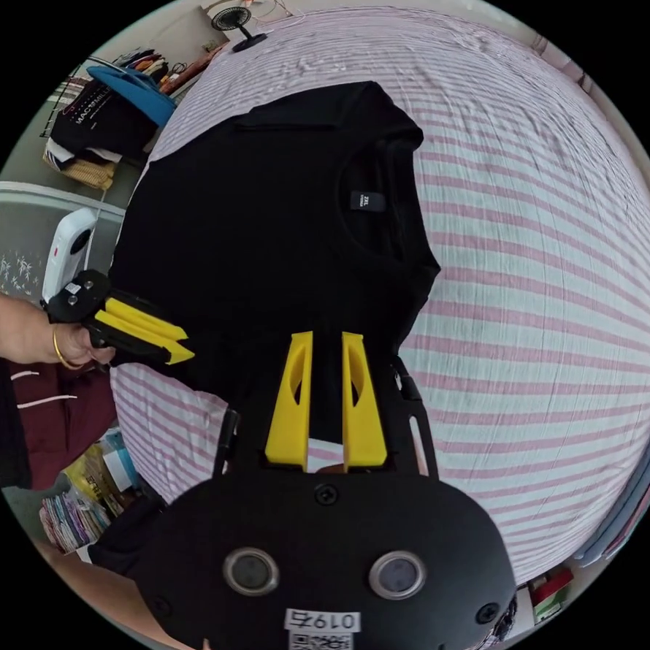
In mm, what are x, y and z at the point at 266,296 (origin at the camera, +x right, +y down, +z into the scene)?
(-81, -40, 274)

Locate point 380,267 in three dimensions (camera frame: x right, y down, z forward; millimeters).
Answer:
(65, -68, 230)

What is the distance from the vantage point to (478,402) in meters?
0.200

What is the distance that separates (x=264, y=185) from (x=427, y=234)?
258mm

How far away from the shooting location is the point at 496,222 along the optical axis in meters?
0.190

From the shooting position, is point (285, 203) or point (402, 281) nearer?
point (402, 281)

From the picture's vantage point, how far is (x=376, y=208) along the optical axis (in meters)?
0.233

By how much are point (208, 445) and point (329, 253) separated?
395mm

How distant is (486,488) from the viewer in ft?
0.603

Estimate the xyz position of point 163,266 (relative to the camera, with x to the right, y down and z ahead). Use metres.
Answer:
(-0.342, -0.129, 0.345)

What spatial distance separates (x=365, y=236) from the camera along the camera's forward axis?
0.240 metres

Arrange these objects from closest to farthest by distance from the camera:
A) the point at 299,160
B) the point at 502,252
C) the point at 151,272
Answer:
the point at 502,252 < the point at 299,160 < the point at 151,272

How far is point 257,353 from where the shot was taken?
10.82 inches

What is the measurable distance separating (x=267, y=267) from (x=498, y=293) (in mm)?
304

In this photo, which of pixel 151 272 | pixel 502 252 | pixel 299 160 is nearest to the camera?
pixel 502 252

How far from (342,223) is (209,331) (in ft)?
0.842

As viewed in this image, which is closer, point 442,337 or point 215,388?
point 442,337

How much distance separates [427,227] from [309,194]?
0.546ft

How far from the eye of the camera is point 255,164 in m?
0.287

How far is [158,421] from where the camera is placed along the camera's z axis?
0.361 meters

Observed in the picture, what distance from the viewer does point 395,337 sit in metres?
0.216

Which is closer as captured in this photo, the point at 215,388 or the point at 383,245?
the point at 383,245

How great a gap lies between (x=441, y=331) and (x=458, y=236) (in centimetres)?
12.1
